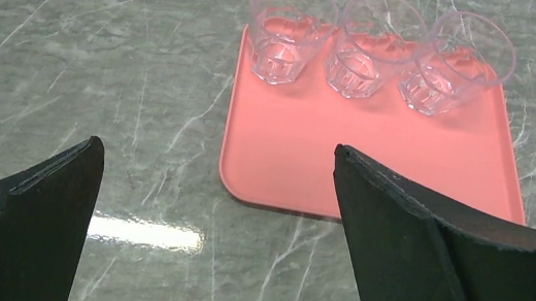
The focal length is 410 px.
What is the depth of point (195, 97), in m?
0.43
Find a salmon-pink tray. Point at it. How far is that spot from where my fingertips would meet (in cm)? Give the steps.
Where the fingertips would meet: at (217, 151), depth ≈ 14.9 cm
Salmon-pink tray: at (283, 129), depth ≈ 42.1 cm
Ahead = object depth − fingertip depth = 42.1 − 14.9 = 27.2 cm
Right of the fingertips ≈ 5.8 cm
Down from the fingertips ≈ 0.9 cm
Straight-line distance = √(ahead² + right² + down²) = √(27.2² + 5.8² + 0.9²) = 27.8 cm
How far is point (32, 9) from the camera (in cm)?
45.5
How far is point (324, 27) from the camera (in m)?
0.47
